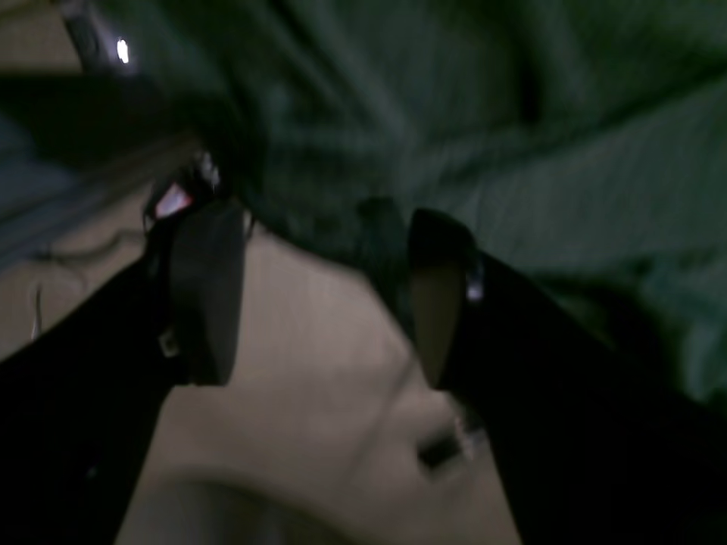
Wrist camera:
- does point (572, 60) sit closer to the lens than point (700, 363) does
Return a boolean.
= true
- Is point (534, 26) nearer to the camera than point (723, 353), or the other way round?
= point (534, 26)
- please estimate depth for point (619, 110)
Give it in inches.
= 5.4
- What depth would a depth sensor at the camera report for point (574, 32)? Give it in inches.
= 5.4
